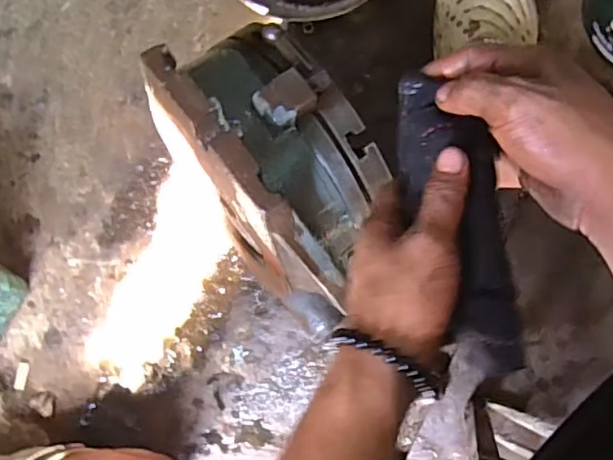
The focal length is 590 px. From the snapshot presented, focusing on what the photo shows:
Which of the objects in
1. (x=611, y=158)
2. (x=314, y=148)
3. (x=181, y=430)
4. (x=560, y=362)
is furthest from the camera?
(x=181, y=430)

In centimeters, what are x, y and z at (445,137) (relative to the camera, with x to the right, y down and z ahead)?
(7.8, -5.1, 32.4)

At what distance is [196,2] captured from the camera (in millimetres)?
793

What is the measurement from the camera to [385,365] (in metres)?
0.266

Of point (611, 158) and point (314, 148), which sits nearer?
point (611, 158)

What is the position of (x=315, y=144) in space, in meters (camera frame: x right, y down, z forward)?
(0.009, -0.065, 0.453)

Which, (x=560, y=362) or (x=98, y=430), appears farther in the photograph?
(x=98, y=430)

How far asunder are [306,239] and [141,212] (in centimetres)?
40.6

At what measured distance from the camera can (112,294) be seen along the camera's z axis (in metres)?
0.771

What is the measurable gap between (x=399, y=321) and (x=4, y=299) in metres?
0.632

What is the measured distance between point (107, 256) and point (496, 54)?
596 millimetres

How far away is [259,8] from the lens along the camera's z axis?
70.4 centimetres

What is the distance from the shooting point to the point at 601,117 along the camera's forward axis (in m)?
0.270

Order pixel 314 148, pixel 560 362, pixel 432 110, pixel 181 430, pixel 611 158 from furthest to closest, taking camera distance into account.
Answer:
1. pixel 181 430
2. pixel 560 362
3. pixel 314 148
4. pixel 432 110
5. pixel 611 158

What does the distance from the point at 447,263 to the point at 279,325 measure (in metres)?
0.453

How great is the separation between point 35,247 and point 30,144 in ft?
0.453

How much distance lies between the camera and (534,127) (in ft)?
0.897

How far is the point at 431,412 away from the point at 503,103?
0.471m

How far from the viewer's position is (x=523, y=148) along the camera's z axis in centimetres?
28.0

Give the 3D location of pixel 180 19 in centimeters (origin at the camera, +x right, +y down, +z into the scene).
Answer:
(-16.2, -27.5, 79.4)

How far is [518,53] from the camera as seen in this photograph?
0.310m

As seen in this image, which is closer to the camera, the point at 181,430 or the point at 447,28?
the point at 447,28

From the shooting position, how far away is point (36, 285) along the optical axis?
79.2cm
